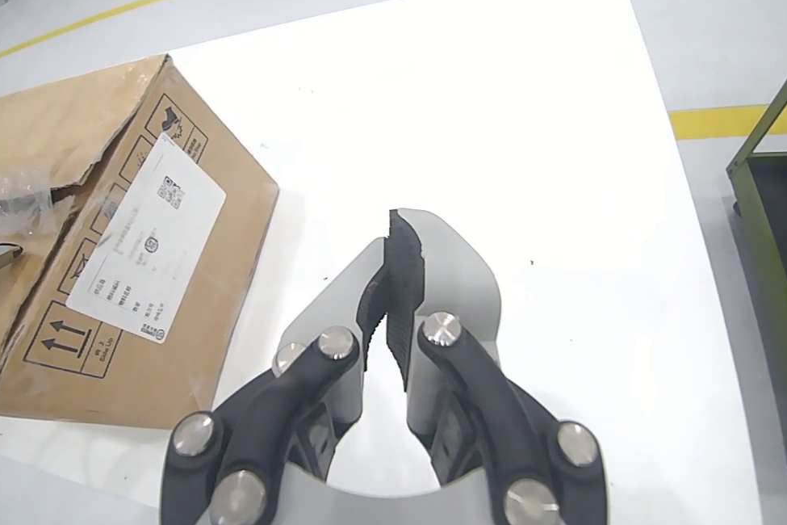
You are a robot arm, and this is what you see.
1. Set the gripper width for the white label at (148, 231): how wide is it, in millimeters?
68 mm
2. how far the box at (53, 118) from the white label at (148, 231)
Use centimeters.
12.1 cm
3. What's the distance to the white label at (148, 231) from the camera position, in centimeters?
25.9 cm
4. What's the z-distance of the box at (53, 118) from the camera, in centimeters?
27.5 cm
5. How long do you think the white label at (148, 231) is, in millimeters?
129 mm
